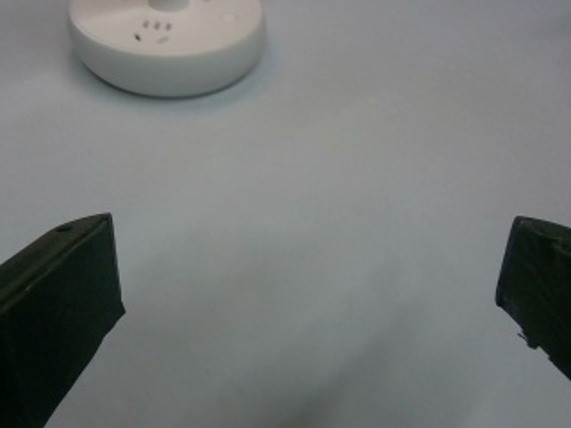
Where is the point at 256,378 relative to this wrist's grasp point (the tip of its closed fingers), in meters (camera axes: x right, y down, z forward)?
(-0.016, 0.051, 0.023)

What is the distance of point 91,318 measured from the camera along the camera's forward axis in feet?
0.252

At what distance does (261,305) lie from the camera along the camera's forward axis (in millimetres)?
154

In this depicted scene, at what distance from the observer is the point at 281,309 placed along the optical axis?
154 mm

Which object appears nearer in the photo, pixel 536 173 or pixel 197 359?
pixel 197 359

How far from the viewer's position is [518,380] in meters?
0.149

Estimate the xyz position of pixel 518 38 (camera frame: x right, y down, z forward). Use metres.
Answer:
(0.190, -0.144, 0.321)

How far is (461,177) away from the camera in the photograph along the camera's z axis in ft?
0.698

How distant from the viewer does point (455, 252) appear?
18.2cm

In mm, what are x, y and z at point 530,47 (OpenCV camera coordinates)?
(195, -133, 314)

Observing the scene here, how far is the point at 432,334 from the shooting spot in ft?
0.512

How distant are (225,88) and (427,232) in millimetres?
143

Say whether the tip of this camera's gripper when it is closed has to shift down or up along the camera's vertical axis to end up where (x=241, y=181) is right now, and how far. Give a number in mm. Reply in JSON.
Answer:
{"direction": "up", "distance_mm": 24}

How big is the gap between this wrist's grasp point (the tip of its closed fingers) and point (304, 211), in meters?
0.072

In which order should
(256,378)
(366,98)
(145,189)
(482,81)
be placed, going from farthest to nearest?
(482,81), (366,98), (145,189), (256,378)

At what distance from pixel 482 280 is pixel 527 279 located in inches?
3.96

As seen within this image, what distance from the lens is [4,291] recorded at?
2.33 inches

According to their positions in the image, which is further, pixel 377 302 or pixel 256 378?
pixel 377 302

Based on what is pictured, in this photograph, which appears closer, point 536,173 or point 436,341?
point 436,341

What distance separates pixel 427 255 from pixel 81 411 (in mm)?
150

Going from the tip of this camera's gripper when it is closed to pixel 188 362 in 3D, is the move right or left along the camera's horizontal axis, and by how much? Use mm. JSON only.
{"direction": "left", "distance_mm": 40}

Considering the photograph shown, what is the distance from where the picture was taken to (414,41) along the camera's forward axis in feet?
0.975

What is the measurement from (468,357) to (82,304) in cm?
14.0

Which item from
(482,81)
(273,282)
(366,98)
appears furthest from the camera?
(482,81)

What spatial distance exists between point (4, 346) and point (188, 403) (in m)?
0.085

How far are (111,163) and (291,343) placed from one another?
12.3 centimetres

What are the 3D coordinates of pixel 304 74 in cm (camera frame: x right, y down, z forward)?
(1.2, -9.2, 25.4)
